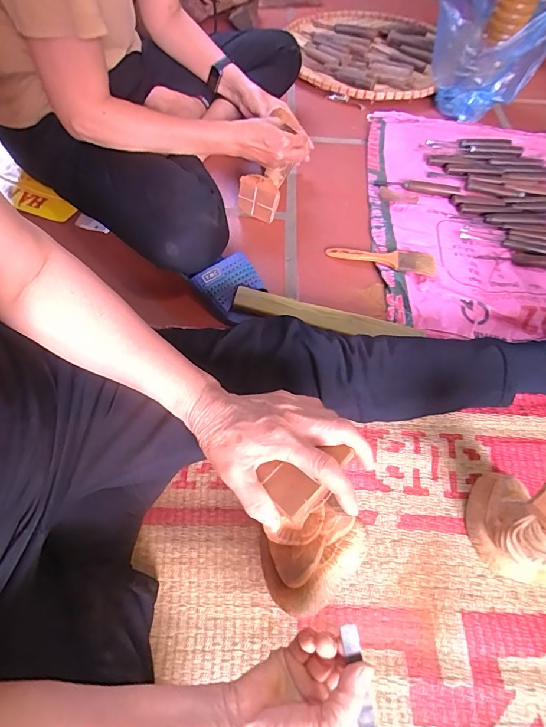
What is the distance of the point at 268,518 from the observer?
1.063 ft

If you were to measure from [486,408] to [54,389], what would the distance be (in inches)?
20.85

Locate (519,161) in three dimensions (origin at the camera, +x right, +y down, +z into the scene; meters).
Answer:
(0.503, -0.415, 0.840)

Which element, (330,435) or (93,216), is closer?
(330,435)

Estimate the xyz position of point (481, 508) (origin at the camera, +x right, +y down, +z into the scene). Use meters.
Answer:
(0.234, 0.163, 0.482)

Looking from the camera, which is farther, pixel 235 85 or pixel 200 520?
pixel 235 85

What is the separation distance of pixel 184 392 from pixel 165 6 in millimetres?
743

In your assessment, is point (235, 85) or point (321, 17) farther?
point (321, 17)

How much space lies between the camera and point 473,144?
86.6cm

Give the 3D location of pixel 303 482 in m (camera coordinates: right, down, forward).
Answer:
(0.024, 0.095, 0.337)

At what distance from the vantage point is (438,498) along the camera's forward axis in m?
0.508

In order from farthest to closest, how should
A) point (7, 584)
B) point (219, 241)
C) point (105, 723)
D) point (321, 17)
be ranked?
point (321, 17) > point (219, 241) > point (7, 584) > point (105, 723)

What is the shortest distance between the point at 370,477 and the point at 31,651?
0.377 m

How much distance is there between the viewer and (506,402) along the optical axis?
21.36 inches

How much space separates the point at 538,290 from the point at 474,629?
50.0cm

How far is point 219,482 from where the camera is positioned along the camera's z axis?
0.504 metres

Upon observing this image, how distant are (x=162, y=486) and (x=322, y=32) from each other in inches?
48.73

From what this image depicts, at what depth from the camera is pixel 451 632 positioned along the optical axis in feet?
1.447

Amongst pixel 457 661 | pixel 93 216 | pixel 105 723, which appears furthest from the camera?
pixel 93 216

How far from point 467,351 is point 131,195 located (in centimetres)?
49.3

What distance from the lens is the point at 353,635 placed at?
324 mm

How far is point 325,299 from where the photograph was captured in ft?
2.183

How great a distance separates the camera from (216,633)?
42.9cm
